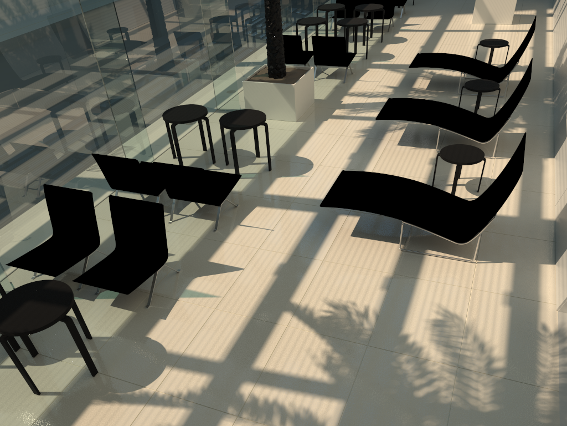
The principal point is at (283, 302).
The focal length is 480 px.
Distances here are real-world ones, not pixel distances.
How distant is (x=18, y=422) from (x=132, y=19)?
565cm

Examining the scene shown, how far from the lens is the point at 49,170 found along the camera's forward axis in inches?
236

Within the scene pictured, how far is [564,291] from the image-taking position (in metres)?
4.73

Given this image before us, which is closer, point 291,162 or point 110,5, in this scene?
point 110,5

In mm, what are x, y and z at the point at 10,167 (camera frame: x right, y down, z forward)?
(-3112, -1544, 5498)

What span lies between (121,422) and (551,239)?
5.07 m

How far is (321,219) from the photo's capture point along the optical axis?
6249mm

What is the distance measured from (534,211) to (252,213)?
142 inches

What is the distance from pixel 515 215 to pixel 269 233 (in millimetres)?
3095

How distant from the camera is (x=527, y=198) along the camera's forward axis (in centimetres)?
632

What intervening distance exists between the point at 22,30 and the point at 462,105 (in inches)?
279

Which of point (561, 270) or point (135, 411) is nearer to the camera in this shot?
point (135, 411)

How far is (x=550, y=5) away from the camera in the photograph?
13918 millimetres

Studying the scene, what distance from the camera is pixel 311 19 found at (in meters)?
11.2

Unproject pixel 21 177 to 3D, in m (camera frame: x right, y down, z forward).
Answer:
(-3.07, -1.47, 5.67)

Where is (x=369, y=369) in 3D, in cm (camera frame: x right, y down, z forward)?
(77, 60, 436)

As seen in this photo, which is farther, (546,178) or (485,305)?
(546,178)

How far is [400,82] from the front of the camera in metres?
9.91

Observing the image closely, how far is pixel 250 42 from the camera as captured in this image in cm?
1003

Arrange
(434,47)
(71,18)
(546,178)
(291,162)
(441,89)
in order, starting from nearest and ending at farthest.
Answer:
(71,18), (546,178), (291,162), (441,89), (434,47)

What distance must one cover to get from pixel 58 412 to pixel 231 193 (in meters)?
3.89

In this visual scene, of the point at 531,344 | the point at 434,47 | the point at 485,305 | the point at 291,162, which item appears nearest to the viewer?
the point at 531,344

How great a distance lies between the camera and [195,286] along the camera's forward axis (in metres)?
5.40
